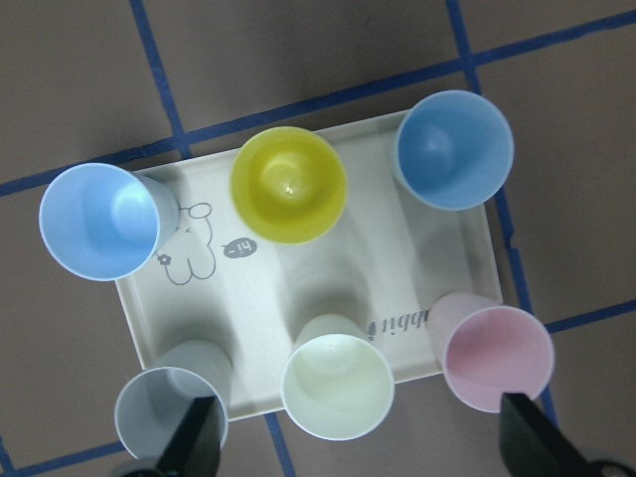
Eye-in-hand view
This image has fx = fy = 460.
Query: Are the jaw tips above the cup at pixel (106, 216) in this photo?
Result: No
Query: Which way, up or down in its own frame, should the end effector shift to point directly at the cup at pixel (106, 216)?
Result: Up
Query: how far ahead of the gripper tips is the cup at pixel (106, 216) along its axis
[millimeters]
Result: Approximately 198 millimeters
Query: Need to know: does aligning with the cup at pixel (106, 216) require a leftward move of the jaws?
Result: Yes
